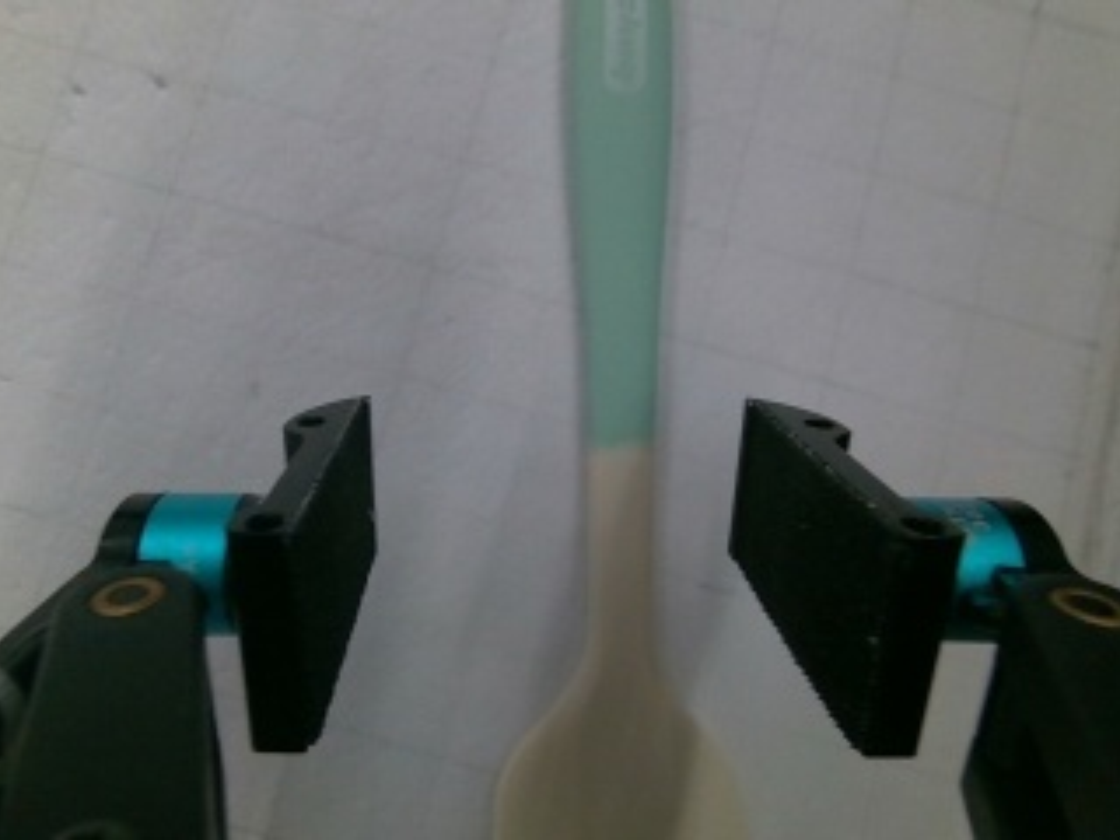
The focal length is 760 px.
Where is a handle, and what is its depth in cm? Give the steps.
Pixel: (621, 127)
Endpoints: (575, 224), (663, 224)
Apparent span = 663 - 575 = 88 px
Physical span ~ 1.6 cm
Depth = focal length * physical span / apparent span = 760 * 1.6 / 88 = 13.8 cm
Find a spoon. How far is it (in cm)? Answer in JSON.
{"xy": [621, 771], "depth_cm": 12.8}
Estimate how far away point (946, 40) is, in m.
0.14
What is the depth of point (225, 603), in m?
0.07
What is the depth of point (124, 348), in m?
0.13
